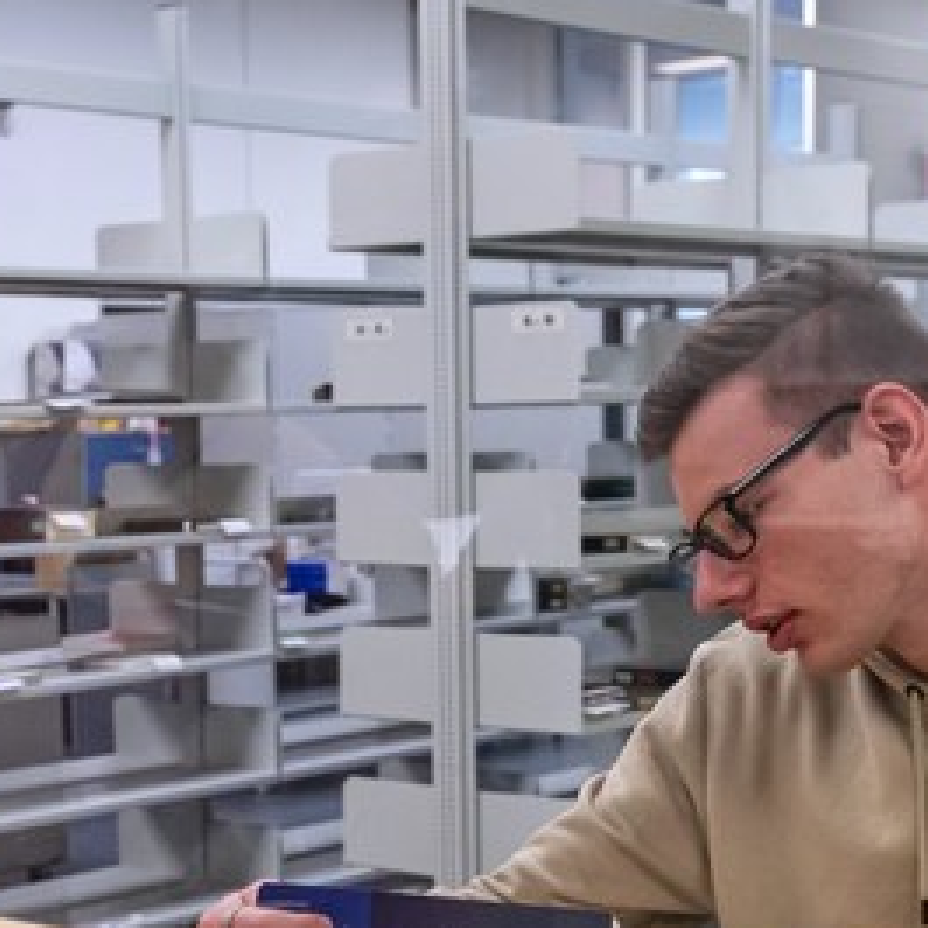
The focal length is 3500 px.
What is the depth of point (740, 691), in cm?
241.8
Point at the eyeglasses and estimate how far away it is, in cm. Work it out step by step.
Pixel: (733, 499)
Edge pixels: (684, 562), (838, 404)
Size in pixels = sqrt((838 - 684)^2 + (562 - 404)^2) = 221 px
Physical size: about 14.2 cm
Distance from the camera = focal length * physical size / size in pixels = 3500 * 14.2 / 221 = 224.9 cm
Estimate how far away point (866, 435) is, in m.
2.260
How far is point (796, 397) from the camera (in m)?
2.247
